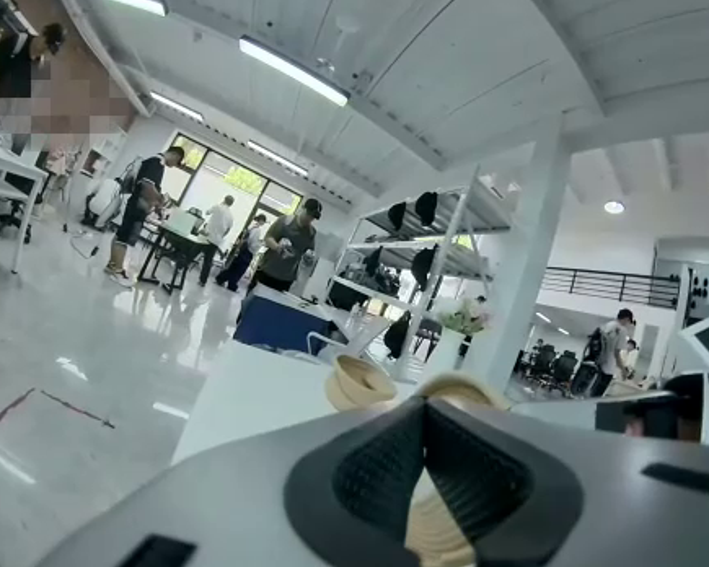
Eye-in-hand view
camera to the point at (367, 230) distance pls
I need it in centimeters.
Looks like 428.0cm.
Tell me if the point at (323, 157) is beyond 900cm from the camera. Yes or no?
No.
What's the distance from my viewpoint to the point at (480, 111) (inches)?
Somewhere near 67.9in.
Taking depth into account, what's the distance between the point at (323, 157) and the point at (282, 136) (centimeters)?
Estimated: 76.3cm.
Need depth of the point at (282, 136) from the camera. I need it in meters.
Estimated at 3.768m.
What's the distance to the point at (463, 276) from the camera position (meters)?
Roughly 1.916m from the viewpoint.
